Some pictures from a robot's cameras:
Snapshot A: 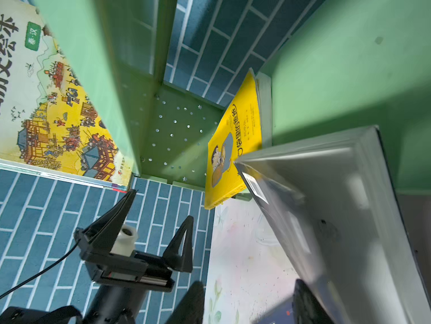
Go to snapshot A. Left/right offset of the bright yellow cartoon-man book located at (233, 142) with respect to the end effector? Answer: Left by 1.4 centimetres
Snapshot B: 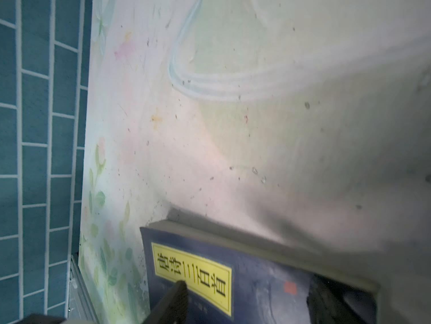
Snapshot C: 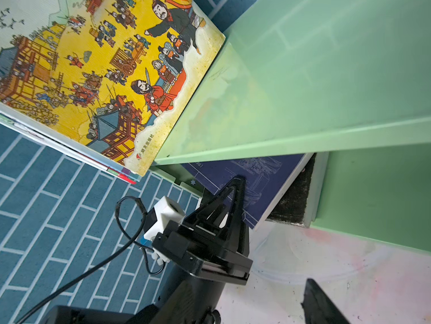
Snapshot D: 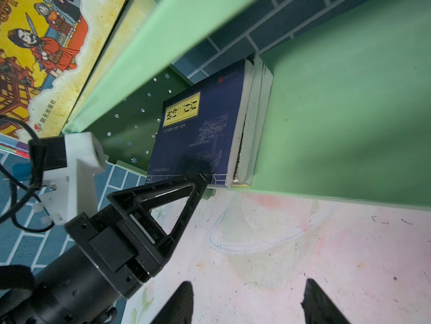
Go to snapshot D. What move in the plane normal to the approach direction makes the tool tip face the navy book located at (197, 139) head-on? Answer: Left by 5.0 centimetres, up by 2.5 centimetres
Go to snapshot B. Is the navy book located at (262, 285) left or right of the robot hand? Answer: Right
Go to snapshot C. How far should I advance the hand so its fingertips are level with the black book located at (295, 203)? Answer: Roughly 12.0 centimetres
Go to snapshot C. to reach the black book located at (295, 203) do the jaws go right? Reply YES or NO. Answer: YES
